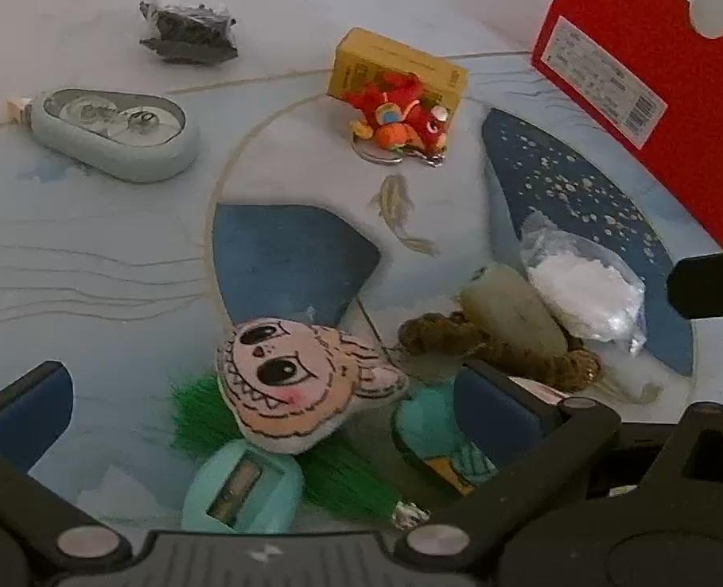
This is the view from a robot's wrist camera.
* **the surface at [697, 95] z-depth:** 30.8 cm
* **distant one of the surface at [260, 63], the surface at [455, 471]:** the surface at [260, 63]
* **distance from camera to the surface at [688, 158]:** 33.0 cm
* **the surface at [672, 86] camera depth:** 31.9 cm
